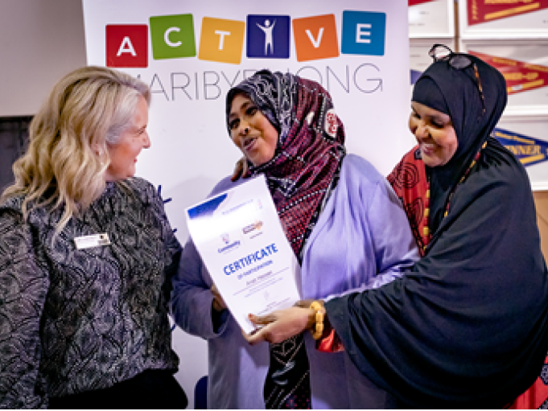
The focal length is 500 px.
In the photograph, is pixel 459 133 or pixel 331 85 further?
pixel 331 85

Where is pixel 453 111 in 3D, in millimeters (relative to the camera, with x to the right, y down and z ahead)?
(517, -271, 1424)

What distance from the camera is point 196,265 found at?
5.51 ft

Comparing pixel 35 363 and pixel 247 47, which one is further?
pixel 247 47

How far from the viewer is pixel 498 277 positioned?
1403 mm

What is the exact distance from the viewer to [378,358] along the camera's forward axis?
4.86 feet

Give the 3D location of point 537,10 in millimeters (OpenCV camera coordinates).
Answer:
(1246, -919, 2328)

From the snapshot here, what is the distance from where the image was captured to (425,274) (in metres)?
1.44

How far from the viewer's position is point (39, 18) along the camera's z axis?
2.05m

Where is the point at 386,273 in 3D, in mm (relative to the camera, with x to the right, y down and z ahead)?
(349, 209, 1530)

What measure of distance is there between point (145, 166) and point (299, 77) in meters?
0.66

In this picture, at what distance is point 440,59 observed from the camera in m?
1.51

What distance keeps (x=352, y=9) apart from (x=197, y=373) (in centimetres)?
149

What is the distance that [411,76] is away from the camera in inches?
93.8

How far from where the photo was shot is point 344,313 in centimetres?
146

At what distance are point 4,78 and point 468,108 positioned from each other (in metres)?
1.68

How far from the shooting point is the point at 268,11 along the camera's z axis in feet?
5.93

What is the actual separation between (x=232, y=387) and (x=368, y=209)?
0.73 meters

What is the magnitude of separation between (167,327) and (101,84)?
79 cm

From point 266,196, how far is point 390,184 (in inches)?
19.5

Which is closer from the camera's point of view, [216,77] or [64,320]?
[64,320]
